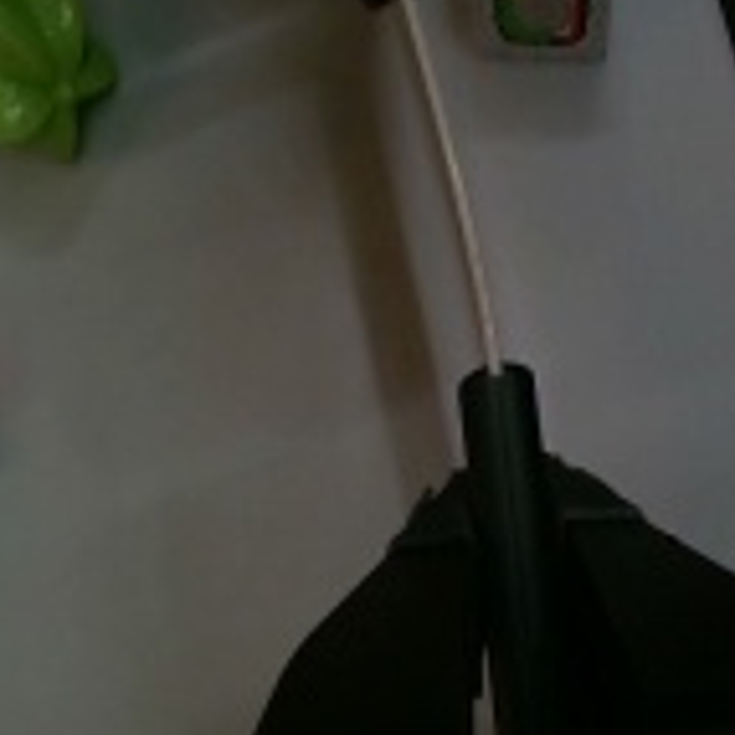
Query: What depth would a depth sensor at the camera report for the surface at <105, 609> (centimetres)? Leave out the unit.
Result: 23.8
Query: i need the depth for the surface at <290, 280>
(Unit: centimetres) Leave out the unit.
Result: 24.4
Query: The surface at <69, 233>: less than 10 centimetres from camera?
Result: No
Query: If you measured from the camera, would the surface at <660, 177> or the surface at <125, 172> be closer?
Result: surface at <660, 177>
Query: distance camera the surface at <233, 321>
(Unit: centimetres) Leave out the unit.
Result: 24.6
